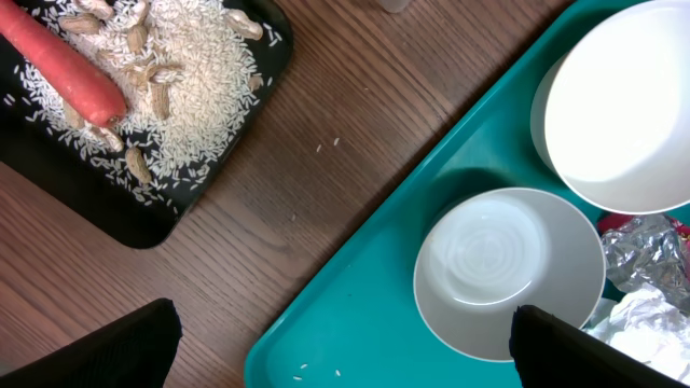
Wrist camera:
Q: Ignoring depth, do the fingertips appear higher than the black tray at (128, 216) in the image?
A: no
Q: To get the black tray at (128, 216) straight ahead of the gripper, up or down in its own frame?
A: down
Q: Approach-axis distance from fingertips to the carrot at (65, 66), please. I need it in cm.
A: 16.9
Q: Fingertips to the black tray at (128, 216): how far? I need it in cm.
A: 23.5
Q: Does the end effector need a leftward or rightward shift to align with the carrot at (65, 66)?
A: left
